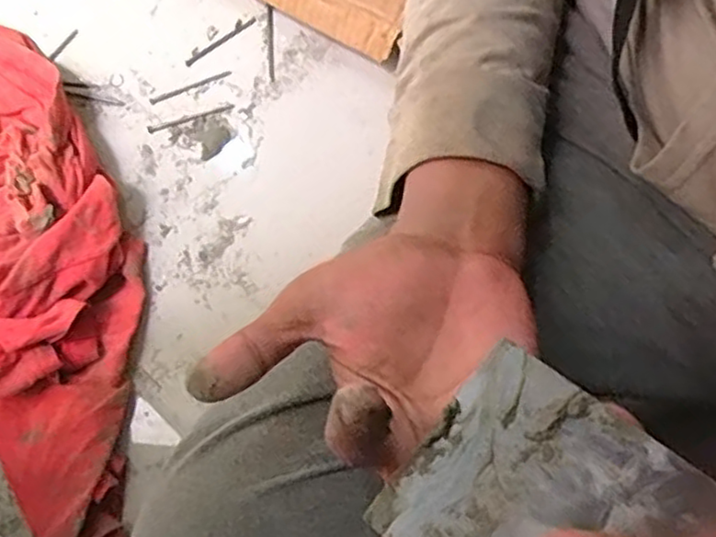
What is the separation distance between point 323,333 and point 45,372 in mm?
311

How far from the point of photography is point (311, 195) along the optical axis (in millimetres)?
565

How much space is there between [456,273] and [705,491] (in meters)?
0.11

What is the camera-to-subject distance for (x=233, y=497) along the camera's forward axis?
0.29m

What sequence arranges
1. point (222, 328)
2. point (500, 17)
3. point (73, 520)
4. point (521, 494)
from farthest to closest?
point (222, 328) → point (73, 520) → point (500, 17) → point (521, 494)

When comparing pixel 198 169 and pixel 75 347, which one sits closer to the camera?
pixel 75 347

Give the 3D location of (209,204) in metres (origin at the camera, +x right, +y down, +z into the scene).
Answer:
(-0.122, -0.052, 0.560)

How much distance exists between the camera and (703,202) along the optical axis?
1.097 ft

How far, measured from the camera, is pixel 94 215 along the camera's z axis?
0.51m

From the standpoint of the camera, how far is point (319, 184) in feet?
1.86

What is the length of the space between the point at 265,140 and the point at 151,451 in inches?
10.36

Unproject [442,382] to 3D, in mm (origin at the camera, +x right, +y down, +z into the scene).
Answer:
(33, 44, 266)

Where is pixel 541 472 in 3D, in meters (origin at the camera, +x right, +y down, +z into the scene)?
(0.058, 0.065, 0.220)

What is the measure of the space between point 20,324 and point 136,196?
0.14 m

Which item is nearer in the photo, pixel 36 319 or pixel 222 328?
pixel 36 319

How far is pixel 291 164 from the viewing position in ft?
1.88

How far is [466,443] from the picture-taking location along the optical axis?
0.740 feet

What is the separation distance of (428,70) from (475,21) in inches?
1.34

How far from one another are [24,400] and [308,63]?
1.152 ft

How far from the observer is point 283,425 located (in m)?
0.31

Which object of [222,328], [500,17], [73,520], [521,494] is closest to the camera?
[521,494]

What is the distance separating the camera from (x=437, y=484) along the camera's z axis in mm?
222

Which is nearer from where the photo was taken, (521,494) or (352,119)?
(521,494)
